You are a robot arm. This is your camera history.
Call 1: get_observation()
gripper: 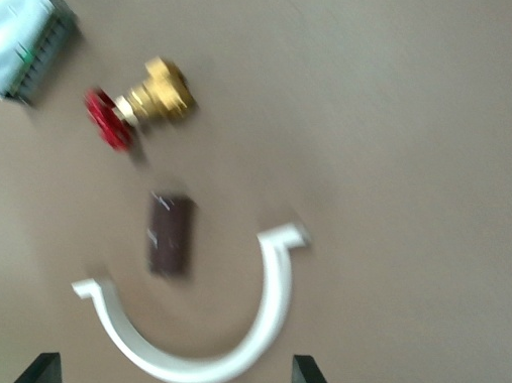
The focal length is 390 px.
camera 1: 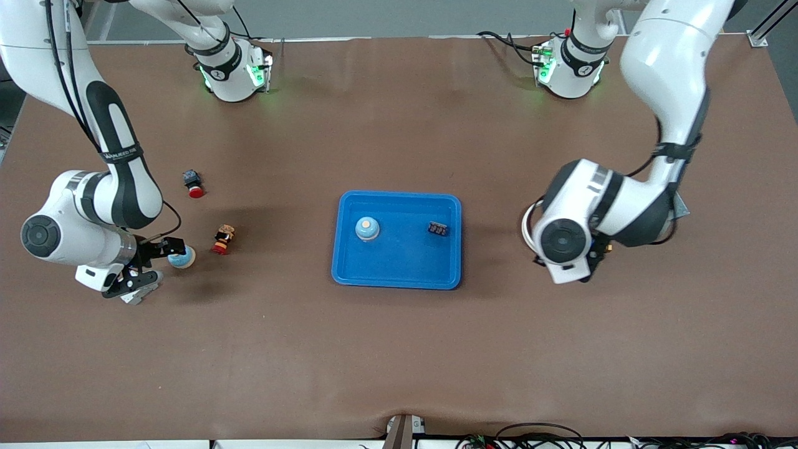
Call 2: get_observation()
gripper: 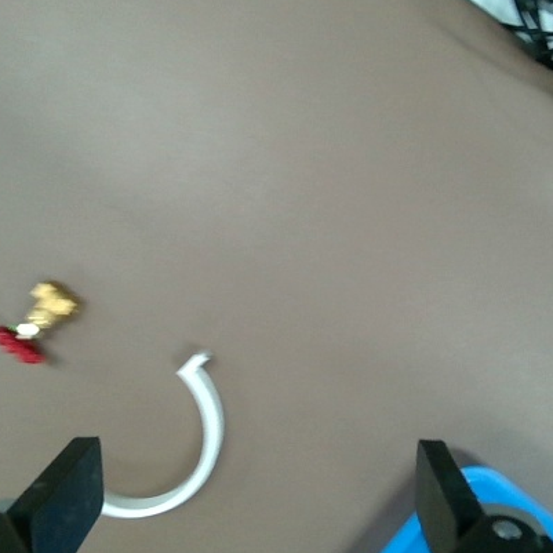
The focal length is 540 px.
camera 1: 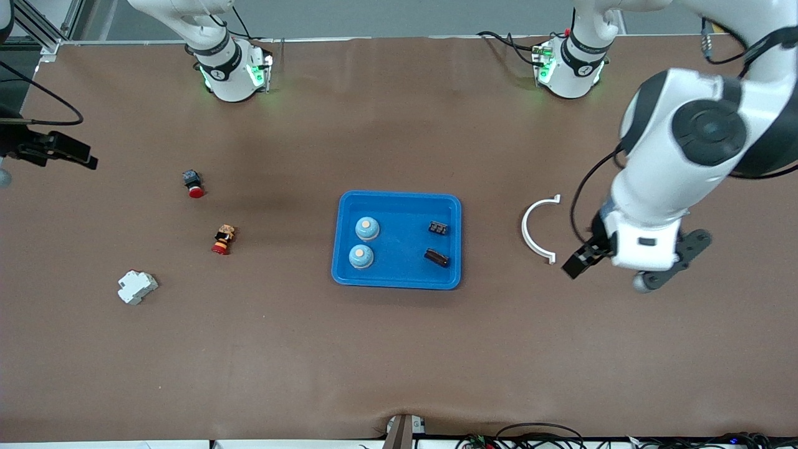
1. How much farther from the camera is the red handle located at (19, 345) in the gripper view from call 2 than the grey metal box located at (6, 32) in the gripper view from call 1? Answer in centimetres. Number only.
13.6
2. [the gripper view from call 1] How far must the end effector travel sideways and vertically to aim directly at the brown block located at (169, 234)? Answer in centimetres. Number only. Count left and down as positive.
(+1.4, -4.6)
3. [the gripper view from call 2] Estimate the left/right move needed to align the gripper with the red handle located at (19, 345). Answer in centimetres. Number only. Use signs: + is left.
+23.6
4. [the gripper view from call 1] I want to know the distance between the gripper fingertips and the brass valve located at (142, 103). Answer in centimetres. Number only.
20.5
